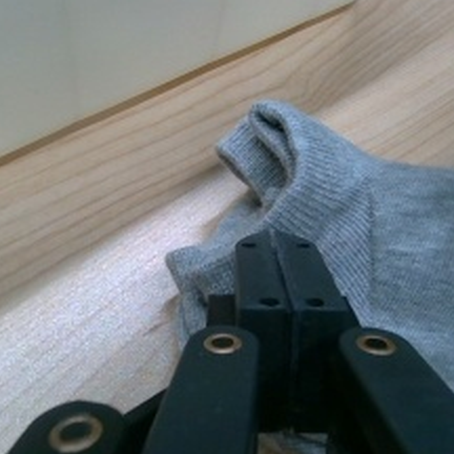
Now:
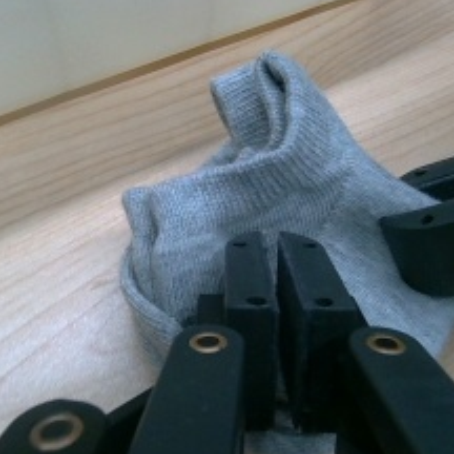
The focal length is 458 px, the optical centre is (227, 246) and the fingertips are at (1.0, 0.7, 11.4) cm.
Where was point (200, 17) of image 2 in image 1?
[205, 38]
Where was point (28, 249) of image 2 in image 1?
[69, 299]
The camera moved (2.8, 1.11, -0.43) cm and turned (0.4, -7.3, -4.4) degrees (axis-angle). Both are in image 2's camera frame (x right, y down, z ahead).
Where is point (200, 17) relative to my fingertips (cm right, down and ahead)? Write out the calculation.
Match in image 1: (205, 38)
Lens distortion: small
With the camera's turn undone = (205, 38) rotated by (-0.4, 7.3, 4.4) degrees = (279, 42)
Parallax in x = 279 - 200 = 79 px
Pixels from centre = 279 - 227 = 52 px
Depth = (focal length × move right - pixels from centre × move ahead) / parallax = (458 × 2.8 - 52 × (-0.43)) / 79 = (1282.4 - (-22.36)) / 79 = 1304.76 / 79 = 16.5 cm
Right of the camera = (x - centre x) × depth / focal length = (200 - 227) × 16.5 / 458 = -1.0 cm
Down from the camera = (y - centre y) × depth / focal length = (17 - 246) × 16.5 / 458 = -8.2 cm
From the fingertips = (right, down, depth) - fingertips = (-1.0, -8.2, 16.5) - (1.0, 0.7, 11.4) = (-2.0, -8.9, 5.1) cm
Between the fingers? no
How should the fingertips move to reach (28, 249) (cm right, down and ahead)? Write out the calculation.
Match in image 1: (69, 299)
Lens distortion: small
With the camera's turn undone = (69, 299) rotated by (-0.4, 7.3, 4.4) degrees = (128, 291)
Parallax in x = 128 - 28 = 100 px
Pixels from centre = 128 - 227 = -99 px
Depth = (focal length × move right - pixels from centre × move ahead) / parallax = (458 × 2.8 - (-99) × (-0.43)) / 100 = (1282.4 - 42.57) / 100 = 1239.83 / 100 = 12.4 cm
Right of the camera = (x - centre x) × depth / focal length = (28 - 227) × 12.4 / 458 = -5.4 cm
Down from the camera = (y - centre y) × depth / focal length = (249 - 246) × 12.4 / 458 = 0.1 cm
From the fingertips = (right, down, depth) - fingertips = (-5.4, 0.1, 12.4) - (1.0, 0.7, 11.4) = (-6.4, -0.6, 1.0) cm
Between the fingers? no
